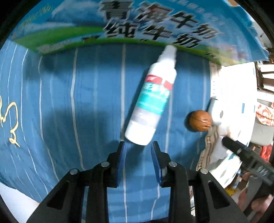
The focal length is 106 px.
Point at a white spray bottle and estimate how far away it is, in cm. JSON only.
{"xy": [151, 101], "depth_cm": 12.1}
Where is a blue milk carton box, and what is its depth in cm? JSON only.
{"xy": [137, 26], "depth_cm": 7.1}
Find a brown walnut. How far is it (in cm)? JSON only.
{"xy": [199, 123], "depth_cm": 14.3}
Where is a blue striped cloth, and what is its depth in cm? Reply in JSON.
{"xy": [68, 103], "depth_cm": 11.7}
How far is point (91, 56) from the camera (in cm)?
11.0
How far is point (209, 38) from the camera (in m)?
0.07
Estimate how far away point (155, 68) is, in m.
0.12
